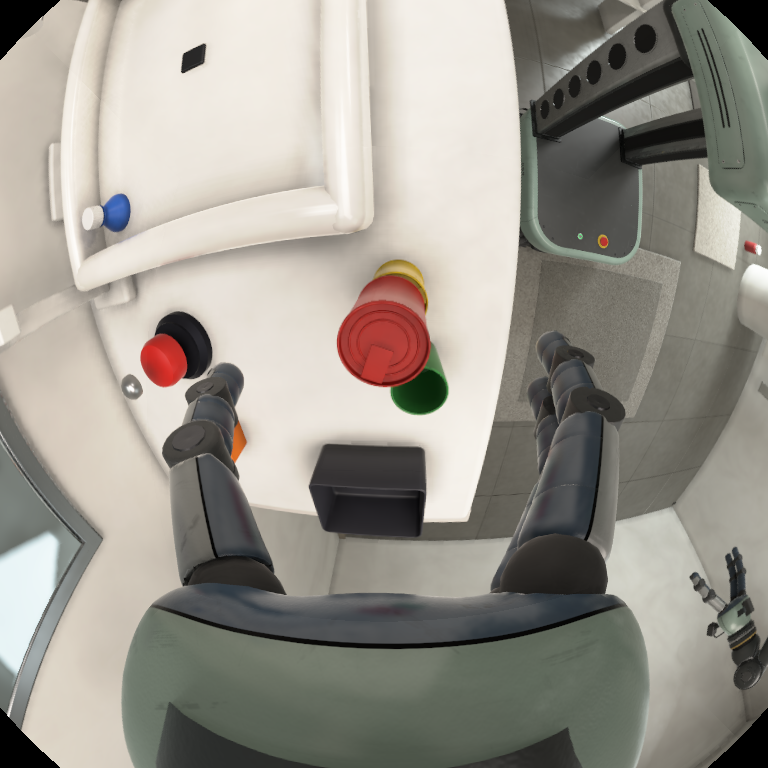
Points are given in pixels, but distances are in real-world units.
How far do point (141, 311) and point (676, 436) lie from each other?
2.840 metres

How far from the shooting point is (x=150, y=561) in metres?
0.432

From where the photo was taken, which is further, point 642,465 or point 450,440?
point 642,465

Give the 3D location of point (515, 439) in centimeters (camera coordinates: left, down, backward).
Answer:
(-73.8, 31.2, -157.1)

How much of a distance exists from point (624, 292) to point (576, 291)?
0.286 m

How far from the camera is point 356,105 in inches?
5.68

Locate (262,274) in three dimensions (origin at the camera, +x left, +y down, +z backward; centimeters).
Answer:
(13.6, -12.3, -30.6)

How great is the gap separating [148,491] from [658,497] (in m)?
3.467

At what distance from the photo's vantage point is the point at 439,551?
2.085 meters

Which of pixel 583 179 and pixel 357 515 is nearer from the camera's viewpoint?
pixel 357 515

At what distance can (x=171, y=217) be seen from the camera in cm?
22.5

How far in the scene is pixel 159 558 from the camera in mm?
462

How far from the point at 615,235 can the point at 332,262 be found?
103.0cm

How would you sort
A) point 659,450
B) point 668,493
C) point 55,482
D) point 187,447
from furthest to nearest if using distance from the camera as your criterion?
point 668,493, point 659,450, point 55,482, point 187,447

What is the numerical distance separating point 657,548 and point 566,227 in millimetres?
2895

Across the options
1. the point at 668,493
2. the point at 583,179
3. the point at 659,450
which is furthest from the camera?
the point at 668,493

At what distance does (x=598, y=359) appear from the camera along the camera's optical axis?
124.5cm

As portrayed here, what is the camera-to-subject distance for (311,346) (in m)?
0.349

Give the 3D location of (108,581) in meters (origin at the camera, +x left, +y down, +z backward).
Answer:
(0.512, 0.367, -0.305)

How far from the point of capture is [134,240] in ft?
0.644

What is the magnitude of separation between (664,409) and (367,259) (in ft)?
7.148

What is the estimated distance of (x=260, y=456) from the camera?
460 mm

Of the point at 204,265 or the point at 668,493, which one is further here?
the point at 668,493
